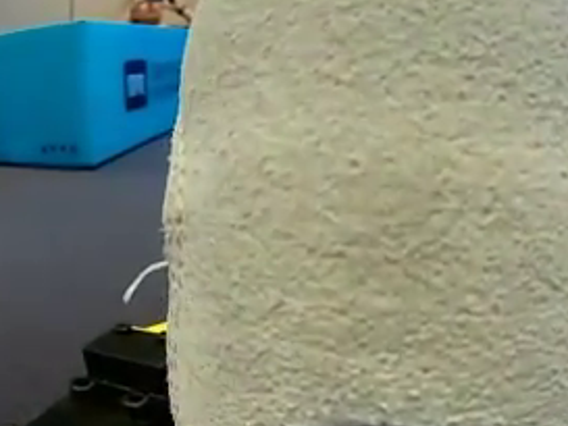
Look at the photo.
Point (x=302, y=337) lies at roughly 4.5 centimetres from the camera.
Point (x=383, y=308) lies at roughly 4.2 centimetres from the camera.
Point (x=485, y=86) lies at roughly 3.9 centimetres from the camera.
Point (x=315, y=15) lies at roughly 4.3 centimetres from the camera.
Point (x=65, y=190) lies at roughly 34.9 centimetres from the camera.
